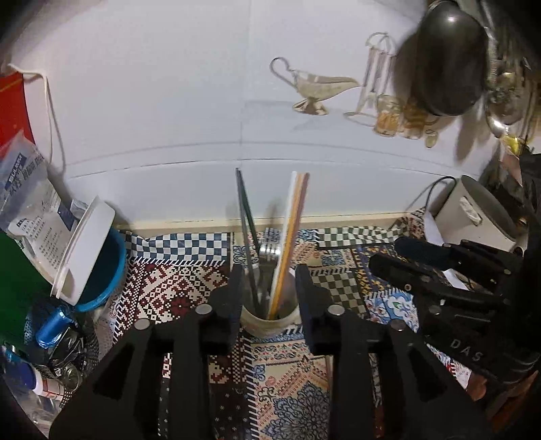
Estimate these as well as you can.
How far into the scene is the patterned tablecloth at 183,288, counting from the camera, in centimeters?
I'd say 31.9 centimetres.

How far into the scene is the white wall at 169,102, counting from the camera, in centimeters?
I'd say 22.1 centimetres.

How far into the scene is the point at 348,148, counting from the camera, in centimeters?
I'd say 31.5 centimetres.

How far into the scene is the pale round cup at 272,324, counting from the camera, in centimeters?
I'd say 21.4 centimetres.

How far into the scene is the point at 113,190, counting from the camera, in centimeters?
I'd say 29.2 centimetres.

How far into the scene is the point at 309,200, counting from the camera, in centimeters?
I'd say 38.6 centimetres.

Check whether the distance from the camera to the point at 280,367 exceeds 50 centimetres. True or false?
False

